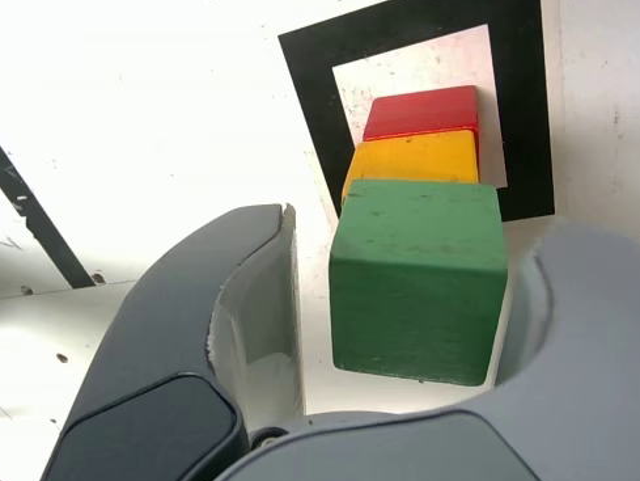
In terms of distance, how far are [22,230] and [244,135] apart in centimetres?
16.6

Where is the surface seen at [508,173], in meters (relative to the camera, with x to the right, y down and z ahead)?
(0.082, -0.029, 0.228)

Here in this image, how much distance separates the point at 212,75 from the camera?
226mm

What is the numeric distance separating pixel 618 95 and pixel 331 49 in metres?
0.112

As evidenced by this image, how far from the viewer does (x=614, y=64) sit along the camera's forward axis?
197mm

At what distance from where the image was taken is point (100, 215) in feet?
0.935

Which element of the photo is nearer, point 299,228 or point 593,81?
point 593,81

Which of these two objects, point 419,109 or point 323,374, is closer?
point 419,109

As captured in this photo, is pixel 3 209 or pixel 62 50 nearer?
pixel 62 50

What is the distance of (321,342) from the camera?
1.014 ft

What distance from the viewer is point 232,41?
216 mm

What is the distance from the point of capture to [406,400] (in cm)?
32.1

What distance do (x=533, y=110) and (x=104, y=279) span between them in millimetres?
257

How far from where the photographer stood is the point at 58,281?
0.324 meters

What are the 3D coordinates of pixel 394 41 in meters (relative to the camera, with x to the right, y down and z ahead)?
(0.029, -0.078, 0.205)

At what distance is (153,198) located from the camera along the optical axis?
27.1cm

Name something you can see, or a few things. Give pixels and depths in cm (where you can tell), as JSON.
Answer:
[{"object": "red cube", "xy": [431, 110], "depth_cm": 19.6}, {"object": "green cube", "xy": [418, 278]}, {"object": "yellow cube", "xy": [418, 157], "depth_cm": 17.0}]

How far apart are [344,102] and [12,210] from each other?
212 millimetres
